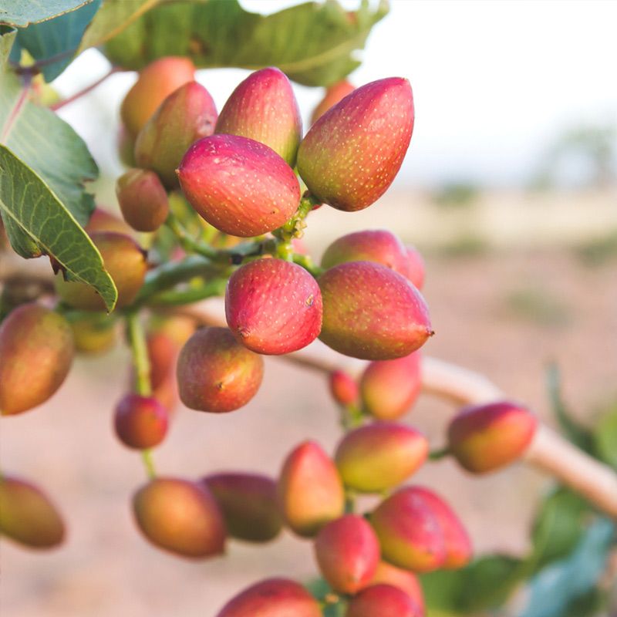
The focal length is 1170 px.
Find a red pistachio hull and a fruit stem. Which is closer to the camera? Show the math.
Red pistachio hull: pixel (358, 145), depth: about 18.6 cm
Fruit stem: pixel (139, 354), depth: about 23.9 cm
Compare the depths: 18.6 < 23.9
Closer to the camera: red pistachio hull
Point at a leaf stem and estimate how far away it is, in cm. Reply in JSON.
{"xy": [84, 89], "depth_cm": 24.2}
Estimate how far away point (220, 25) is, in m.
0.245
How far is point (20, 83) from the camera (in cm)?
21.6
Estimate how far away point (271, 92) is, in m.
0.194
